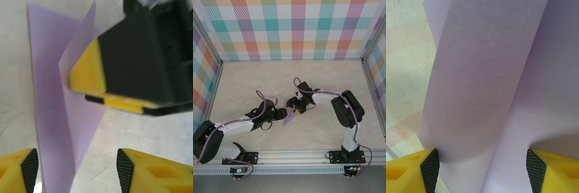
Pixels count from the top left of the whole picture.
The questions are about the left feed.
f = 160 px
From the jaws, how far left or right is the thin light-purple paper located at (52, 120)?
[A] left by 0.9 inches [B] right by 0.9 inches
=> [A]
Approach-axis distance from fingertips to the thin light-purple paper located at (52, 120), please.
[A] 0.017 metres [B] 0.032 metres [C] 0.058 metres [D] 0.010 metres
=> [C]
